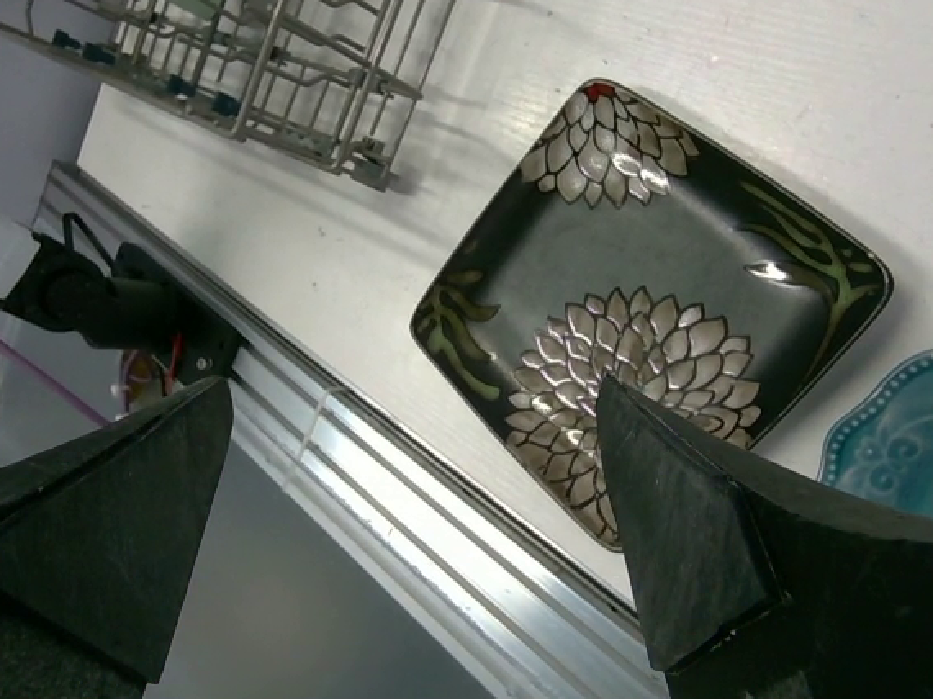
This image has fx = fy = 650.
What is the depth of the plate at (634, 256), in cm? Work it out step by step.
Physical span: about 19.2 cm
Edges: (503, 437), (756, 172)
Span in pixels = sqrt((756 - 503)^2 + (437 - 172)^2) = 366 px
Distance = focal length * physical span / span in pixels = 650 * 19.2 / 366 = 34.1 cm
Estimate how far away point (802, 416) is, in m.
0.308
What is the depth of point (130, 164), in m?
0.657
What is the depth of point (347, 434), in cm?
46.6
